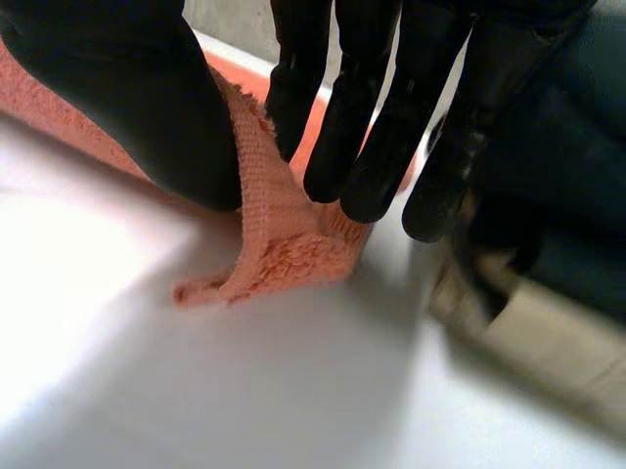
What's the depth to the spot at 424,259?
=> 19.3cm
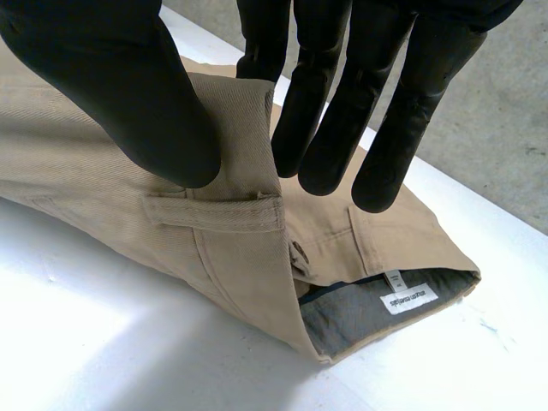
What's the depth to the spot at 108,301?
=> 18.7cm
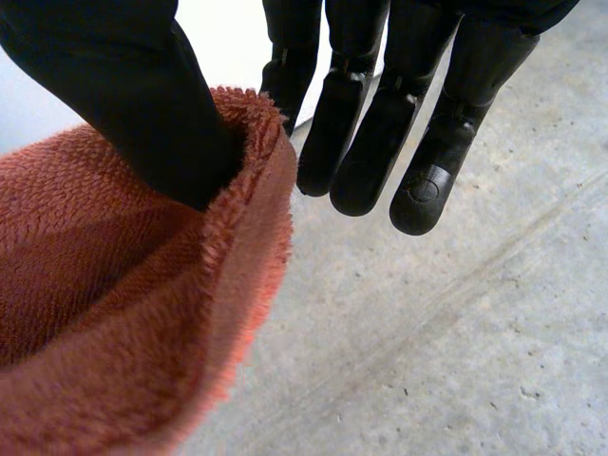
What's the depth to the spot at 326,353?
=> 64.8cm
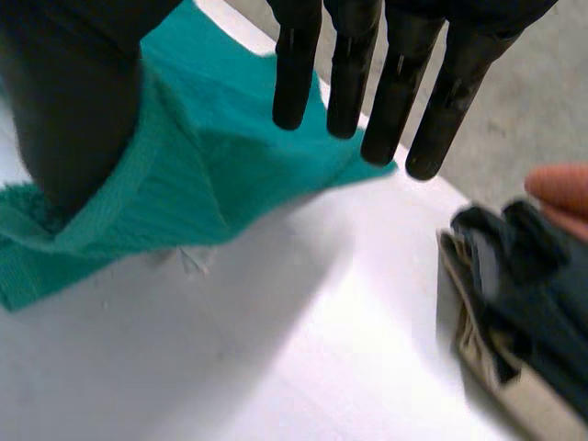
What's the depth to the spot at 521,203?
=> 28.8cm
